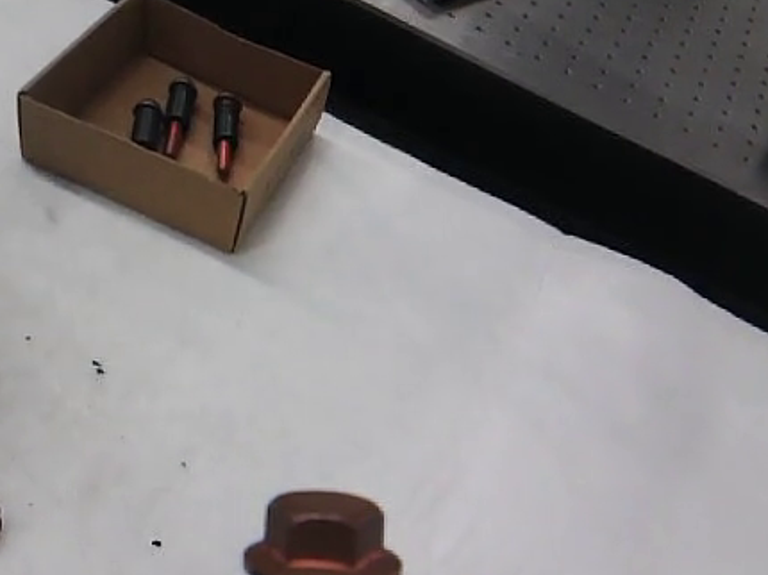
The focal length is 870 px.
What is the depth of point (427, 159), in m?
0.67
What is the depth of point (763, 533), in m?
0.53
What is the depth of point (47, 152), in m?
0.54
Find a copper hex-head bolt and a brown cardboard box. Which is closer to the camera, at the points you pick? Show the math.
Copper hex-head bolt: at (320, 547), depth ~ 10.2 cm
Brown cardboard box: at (102, 68), depth ~ 58.4 cm
Depths: 10.2 < 58.4
Closer: copper hex-head bolt
